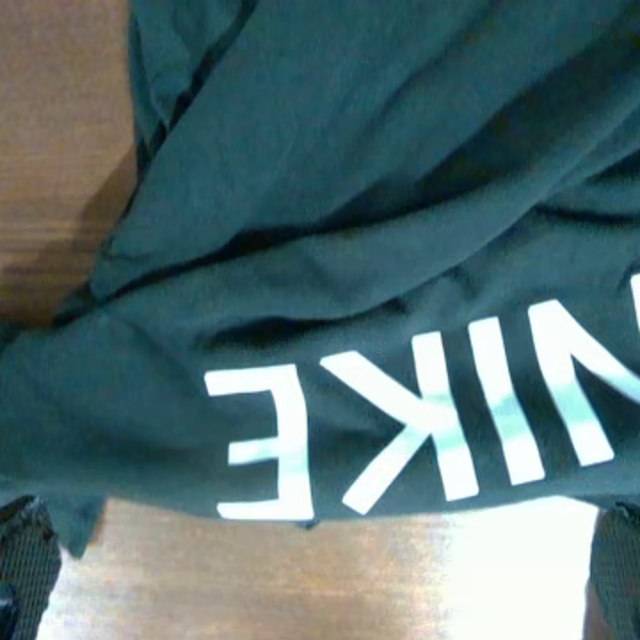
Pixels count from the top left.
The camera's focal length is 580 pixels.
Input: Does the end effector need a leftward or rightward shift to align with the garment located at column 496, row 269?
A. left
B. right
Output: B
Input: How far ahead along the tool axis is the garment from the TCP?
A. 62 mm
B. 108 mm
C. 186 mm
Output: C
